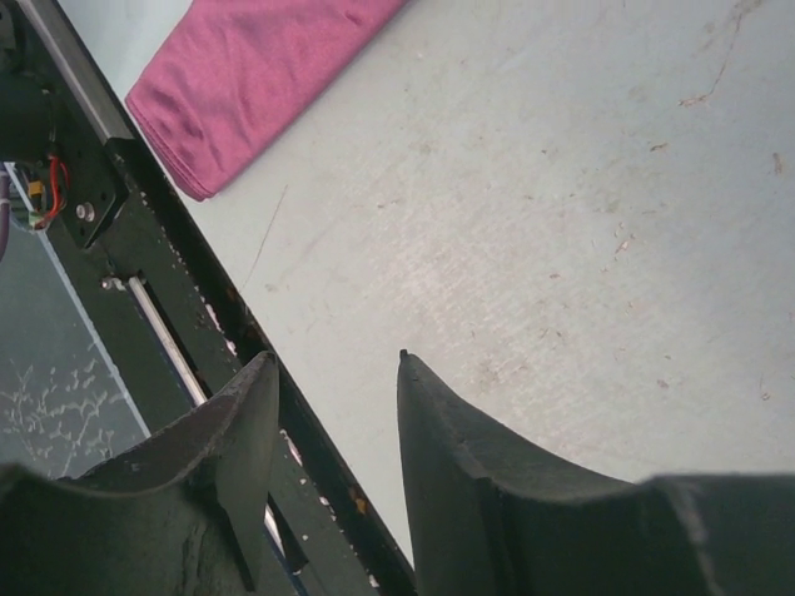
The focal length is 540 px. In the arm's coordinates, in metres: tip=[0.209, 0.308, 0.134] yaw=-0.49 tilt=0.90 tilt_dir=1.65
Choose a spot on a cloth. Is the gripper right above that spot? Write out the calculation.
Cloth: pixel (251, 56)
Where the gripper would land: (488, 299)
Offset right in the picture ≈ -0.121 m
Offset up in the picture ≈ 0.119 m
Picture right, in the arm's axes = (cos(yaw), sin(yaw)) = (cos(-0.49), sin(-0.49)) = (0.882, -0.471)
Picture up, in the arm's axes = (-sin(yaw), cos(yaw)) = (0.471, 0.882)
Move = offset right × picture right + offset up × picture up = -0.121 × (0.882, -0.471) + 0.119 × (0.471, 0.882) = (-0.051, 0.162) m
Goal = tip + move = (0.209, 0.308) + (-0.051, 0.162) = (0.158, 0.470) m
Distance to move = √((-0.051)² + 0.162²) = 0.170 m
Lined up (within 0.02 m)? 0.170 ≥ 0.02, so no
